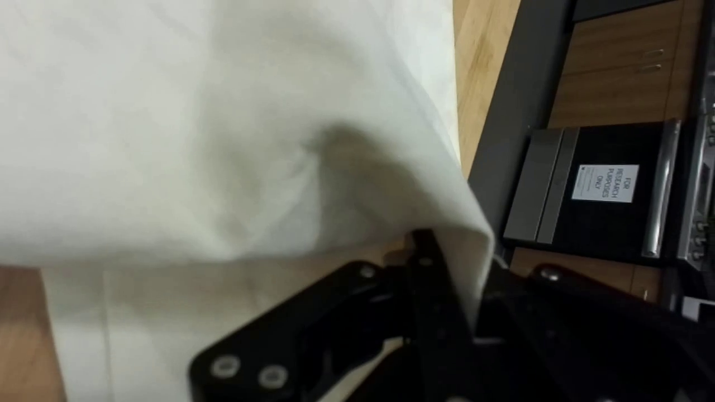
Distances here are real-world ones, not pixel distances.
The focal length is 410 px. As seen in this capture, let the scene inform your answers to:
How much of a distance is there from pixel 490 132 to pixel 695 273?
1.084 meters

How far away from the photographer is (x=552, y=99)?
258.9cm

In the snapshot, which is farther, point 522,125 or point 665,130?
point 522,125

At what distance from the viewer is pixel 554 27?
2558mm

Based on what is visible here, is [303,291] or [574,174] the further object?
[574,174]

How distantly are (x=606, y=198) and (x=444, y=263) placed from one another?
7.421 feet

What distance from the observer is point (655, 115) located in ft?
6.643

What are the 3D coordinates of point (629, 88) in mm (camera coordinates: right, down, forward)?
(1446, -599, 2176)

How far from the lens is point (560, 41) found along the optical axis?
2.641 metres

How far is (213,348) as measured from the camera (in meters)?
0.088

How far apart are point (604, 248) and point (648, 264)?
0.595 feet

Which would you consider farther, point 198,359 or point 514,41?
point 514,41

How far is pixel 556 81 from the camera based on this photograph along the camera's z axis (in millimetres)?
2622

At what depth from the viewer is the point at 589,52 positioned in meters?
2.455

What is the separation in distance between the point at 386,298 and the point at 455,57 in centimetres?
25.2

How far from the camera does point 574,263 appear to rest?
6.783ft

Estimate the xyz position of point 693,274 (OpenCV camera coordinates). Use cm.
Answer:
(145.5, 31.8, 177.5)
